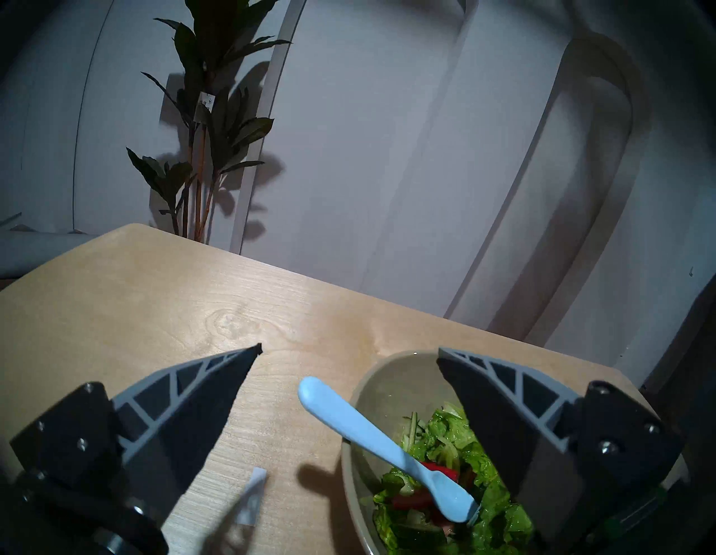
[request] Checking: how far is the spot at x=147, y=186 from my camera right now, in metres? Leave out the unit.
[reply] 1.38
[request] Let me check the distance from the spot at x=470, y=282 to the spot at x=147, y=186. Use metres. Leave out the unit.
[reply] 2.02
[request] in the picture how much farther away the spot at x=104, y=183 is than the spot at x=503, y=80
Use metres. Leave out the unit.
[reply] 0.28
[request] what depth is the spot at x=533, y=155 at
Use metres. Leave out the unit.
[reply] 1.41
